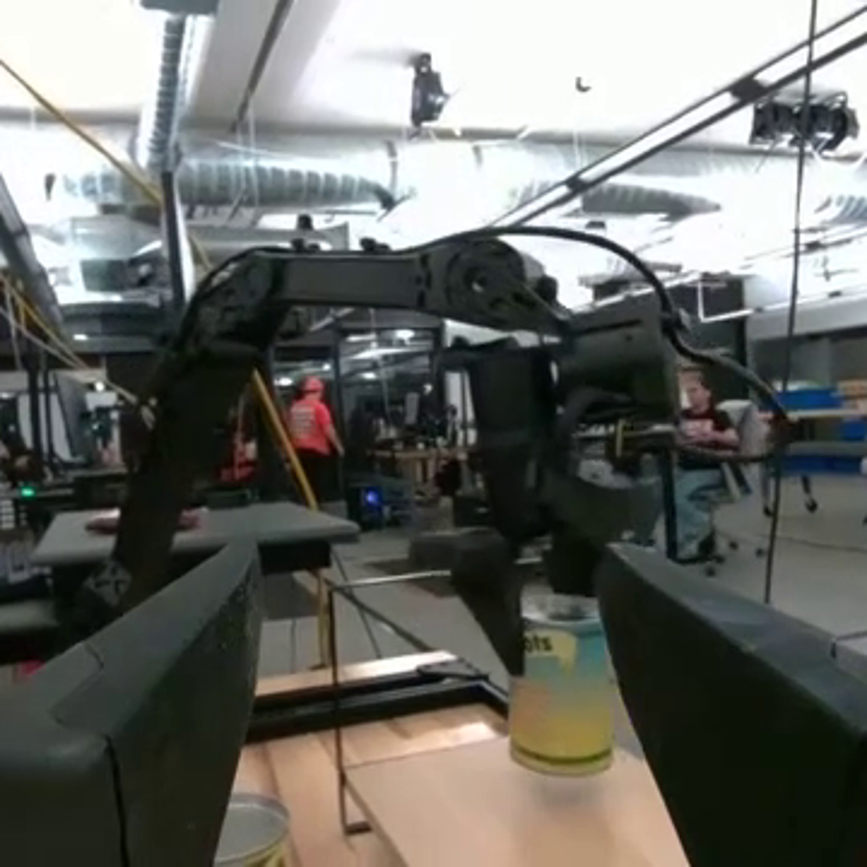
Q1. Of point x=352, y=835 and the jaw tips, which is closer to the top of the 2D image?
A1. The jaw tips

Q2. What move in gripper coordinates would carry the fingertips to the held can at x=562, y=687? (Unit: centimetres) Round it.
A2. 12 centimetres to the right / 28 centimetres down / 33 centimetres forward

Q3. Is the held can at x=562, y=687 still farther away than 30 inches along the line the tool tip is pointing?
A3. No

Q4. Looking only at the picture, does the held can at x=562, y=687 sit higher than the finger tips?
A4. No

